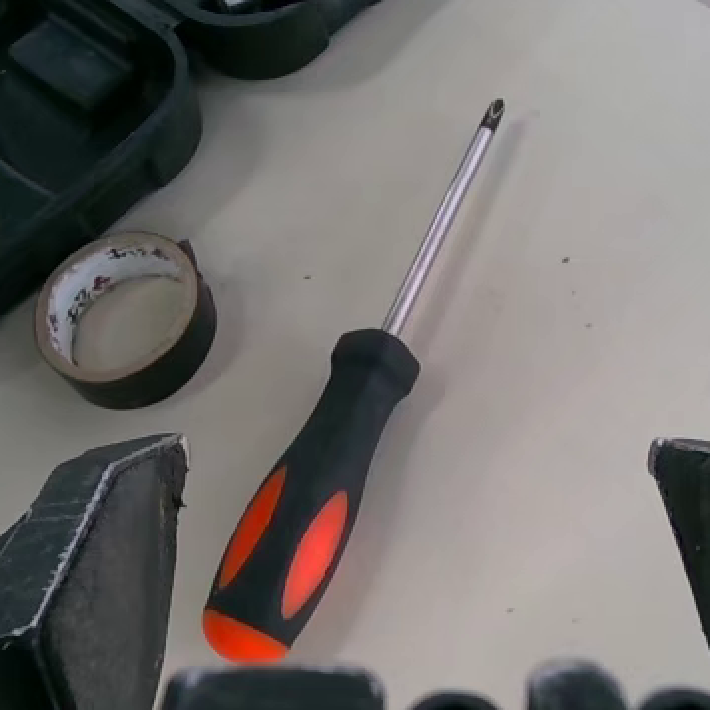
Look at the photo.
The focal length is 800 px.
If you slide a card upward over the picture from the bottom, which of the black-and-orange screwdriver at (x=344, y=445) or the small grey tape roll at (x=126, y=322) disappears later?
Answer: the small grey tape roll
Which way, left or right in the image, would the black-and-orange screwdriver at (x=344, y=445) be shoved if the small grey tape roll at (x=126, y=322) were pushed straight into it?
Answer: right
If the black-and-orange screwdriver at (x=344, y=445) and the small grey tape roll at (x=126, y=322) swapped places, which one would move rightward in the picture, the small grey tape roll at (x=126, y=322) or the black-and-orange screwdriver at (x=344, y=445)?
Answer: the small grey tape roll
